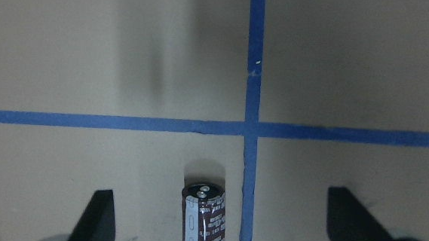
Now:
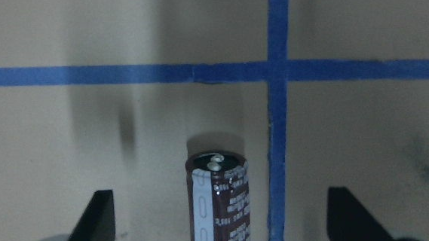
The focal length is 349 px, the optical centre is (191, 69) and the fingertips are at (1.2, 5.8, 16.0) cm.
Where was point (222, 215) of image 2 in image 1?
[204, 229]
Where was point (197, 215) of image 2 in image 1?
[188, 228]
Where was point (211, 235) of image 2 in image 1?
out of view
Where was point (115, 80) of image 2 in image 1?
[137, 127]
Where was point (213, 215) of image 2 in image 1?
[198, 228]
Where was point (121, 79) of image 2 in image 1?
[141, 127]
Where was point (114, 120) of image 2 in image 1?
[134, 155]
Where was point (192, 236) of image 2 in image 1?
out of view
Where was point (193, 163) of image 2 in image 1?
[187, 190]
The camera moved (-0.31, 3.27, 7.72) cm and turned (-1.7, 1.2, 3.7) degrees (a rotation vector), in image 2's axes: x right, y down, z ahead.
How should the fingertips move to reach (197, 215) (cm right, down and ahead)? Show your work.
Match in image 1: (188, 228)
Lens distortion: small
Corrected for the turn = (188, 228) rotated by (1.7, -1.2, -3.7) degrees = (191, 216)
Parallax in x = 191 - 197 = -6 px, too small to triangulate
Depth ≈ 16.6 cm
Right of the camera = (x - centre x) * depth / focal length = (197 - 191) * 16.6 / 349 = 0.3 cm
Down from the camera = (y - centre y) * depth / focal length = (215 - 69) * 16.6 / 349 = 6.9 cm
Offset = (right, down, depth) - fingertips = (0.3, 6.9, 16.6) - (1.2, 5.8, 16.0) = (-0.9, 1.1, 0.6) cm
Between the fingers? maybe
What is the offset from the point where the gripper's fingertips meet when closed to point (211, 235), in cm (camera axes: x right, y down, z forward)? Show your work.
Match in image 1: out of view, so can't triangulate
Depth ≈ 16.4 cm
Right of the camera = (x - centre x) * depth / focal length = (211 - 191) * 16.4 / 349 = 0.9 cm
Down from the camera = (y - centre y) * depth / focal length = (235 - 69) * 16.4 / 349 = 7.8 cm
Offset = (right, down, depth) - fingertips = (0.9, 7.8, 16.4) - (1.2, 5.8, 16.0) = (-0.3, 2.0, 0.4) cm
Between the fingers? no
